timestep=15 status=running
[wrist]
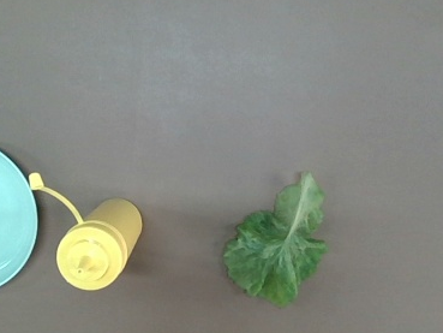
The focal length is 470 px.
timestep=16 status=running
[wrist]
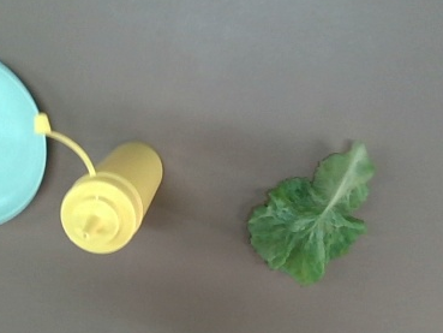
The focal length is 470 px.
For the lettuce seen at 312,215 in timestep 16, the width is 105 millimeters.
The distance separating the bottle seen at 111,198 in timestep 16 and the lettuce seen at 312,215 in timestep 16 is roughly 245 millimeters.
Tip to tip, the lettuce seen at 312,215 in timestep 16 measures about 160 millimeters.
